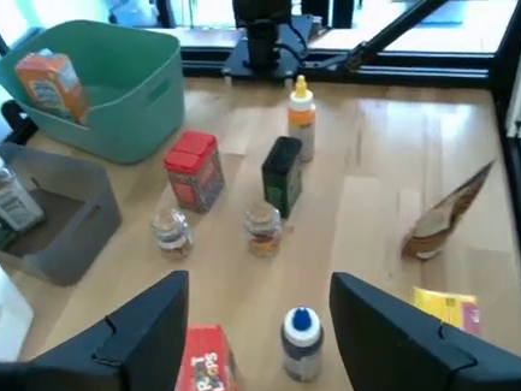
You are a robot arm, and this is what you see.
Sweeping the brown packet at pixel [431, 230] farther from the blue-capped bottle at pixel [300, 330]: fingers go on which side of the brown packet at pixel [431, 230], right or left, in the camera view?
Left
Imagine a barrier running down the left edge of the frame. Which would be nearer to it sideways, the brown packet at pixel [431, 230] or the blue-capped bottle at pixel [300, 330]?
The blue-capped bottle
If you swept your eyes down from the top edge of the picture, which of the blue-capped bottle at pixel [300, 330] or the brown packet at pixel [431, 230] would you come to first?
The brown packet
